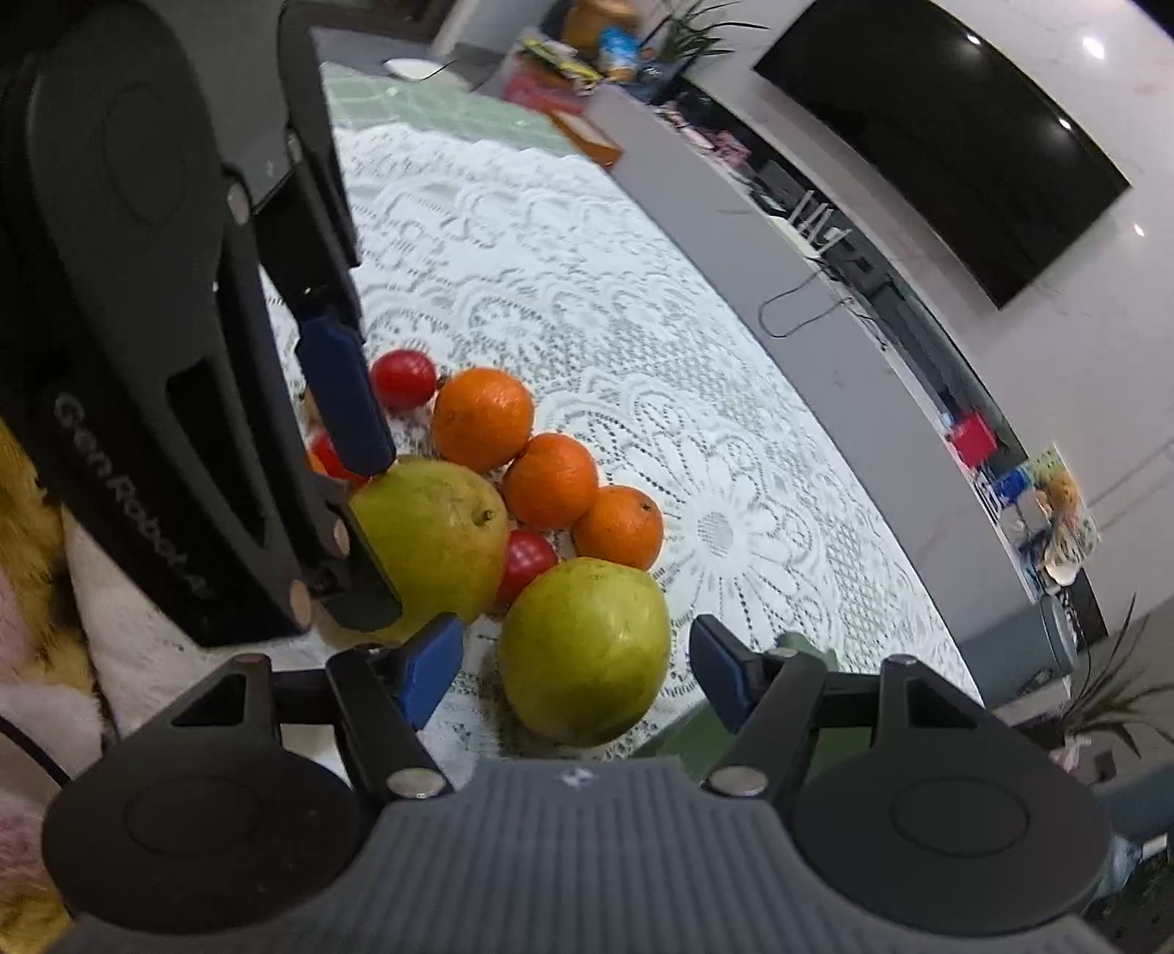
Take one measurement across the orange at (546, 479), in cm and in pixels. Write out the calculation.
True span ~ 3.8 cm
Endpoints: (517, 457), (586, 510)
Apparent span = sqrt((586 - 517)**2 + (510 - 457)**2) = 87 px
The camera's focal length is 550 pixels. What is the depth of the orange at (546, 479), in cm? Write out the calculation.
Depth = focal length * true span / apparent span = 550 * 3.8 / 87 = 24.0 cm
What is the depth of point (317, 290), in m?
0.125
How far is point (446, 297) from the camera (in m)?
0.320
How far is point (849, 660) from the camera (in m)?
0.350
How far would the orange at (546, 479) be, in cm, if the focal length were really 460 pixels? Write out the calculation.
Depth = focal length * true span / apparent span = 460 * 3.8 / 87 = 20.1 cm
